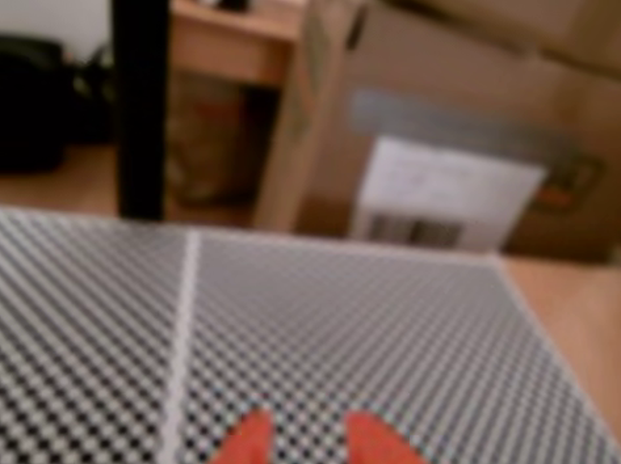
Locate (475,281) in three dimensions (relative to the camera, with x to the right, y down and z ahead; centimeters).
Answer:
(14.1, 4.2, 38.8)

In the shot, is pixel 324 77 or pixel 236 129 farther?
pixel 236 129

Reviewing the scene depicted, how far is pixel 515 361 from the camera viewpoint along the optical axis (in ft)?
1.096

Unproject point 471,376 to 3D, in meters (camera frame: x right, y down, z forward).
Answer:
(0.110, 0.099, 0.313)

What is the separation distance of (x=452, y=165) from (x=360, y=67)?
0.604 feet

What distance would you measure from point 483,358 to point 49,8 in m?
1.364

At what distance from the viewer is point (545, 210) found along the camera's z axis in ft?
2.166

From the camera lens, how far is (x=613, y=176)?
25.37 inches

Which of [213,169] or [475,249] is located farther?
[213,169]

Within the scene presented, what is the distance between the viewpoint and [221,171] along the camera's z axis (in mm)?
1231

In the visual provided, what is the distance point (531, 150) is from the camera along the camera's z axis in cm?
57.7

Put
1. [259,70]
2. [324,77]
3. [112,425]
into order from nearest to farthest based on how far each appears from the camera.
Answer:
[112,425], [324,77], [259,70]

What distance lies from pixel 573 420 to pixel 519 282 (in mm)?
129

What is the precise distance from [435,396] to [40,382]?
224mm

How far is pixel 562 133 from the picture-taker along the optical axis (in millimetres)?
571

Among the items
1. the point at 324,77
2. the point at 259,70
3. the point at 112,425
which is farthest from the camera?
the point at 259,70

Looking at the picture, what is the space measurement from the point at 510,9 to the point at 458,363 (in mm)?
377

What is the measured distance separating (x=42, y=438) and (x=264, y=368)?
0.372 ft

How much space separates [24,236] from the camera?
30.7cm

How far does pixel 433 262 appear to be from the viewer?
1.281 ft

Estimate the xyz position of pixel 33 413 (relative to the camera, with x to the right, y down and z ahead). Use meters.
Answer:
(-0.132, 0.086, 0.225)

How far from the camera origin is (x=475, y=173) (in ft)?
1.914

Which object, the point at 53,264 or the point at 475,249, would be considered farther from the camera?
the point at 475,249
